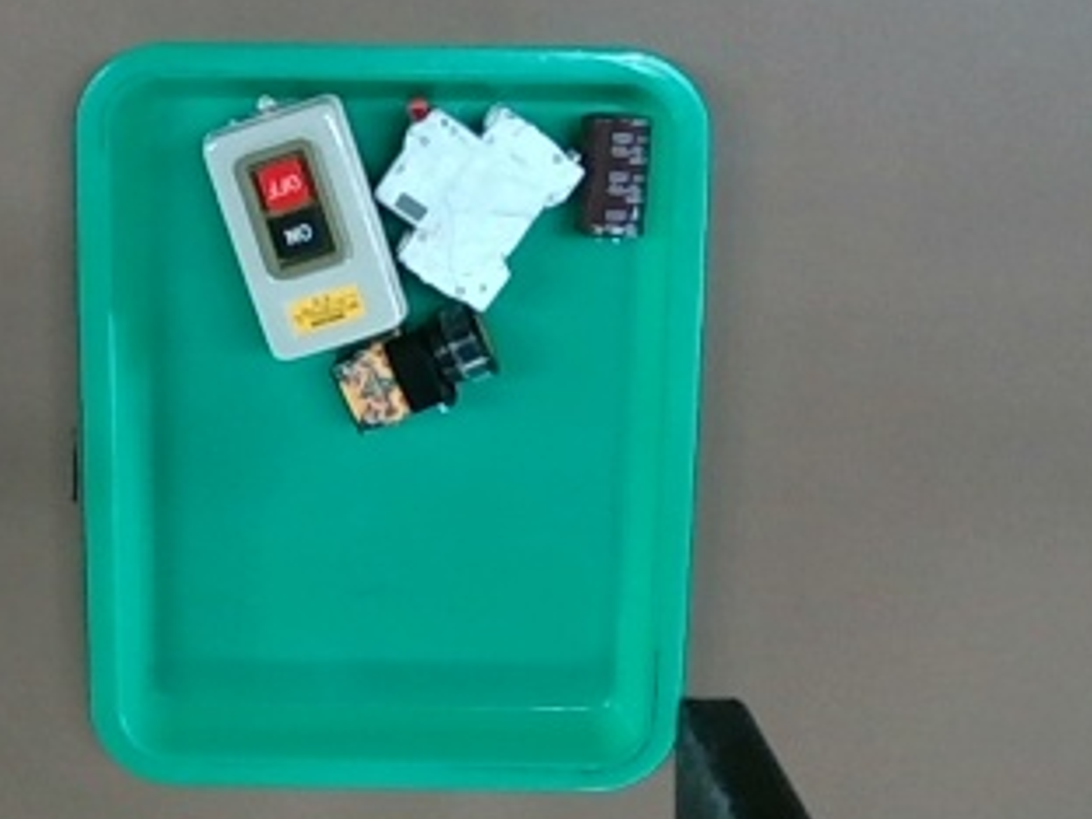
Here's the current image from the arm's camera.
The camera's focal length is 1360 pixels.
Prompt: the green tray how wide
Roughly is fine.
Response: 264 millimetres.

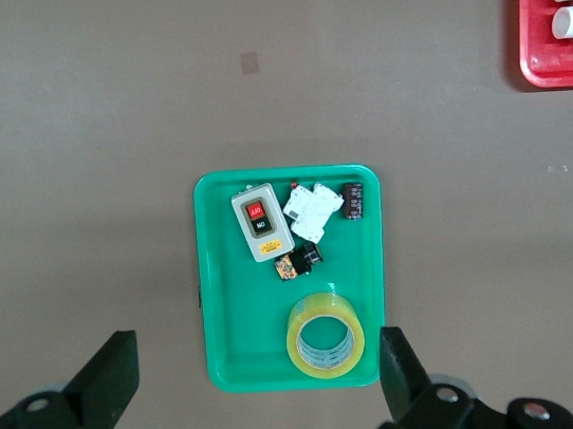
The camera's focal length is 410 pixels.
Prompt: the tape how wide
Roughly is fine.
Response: 108 millimetres.

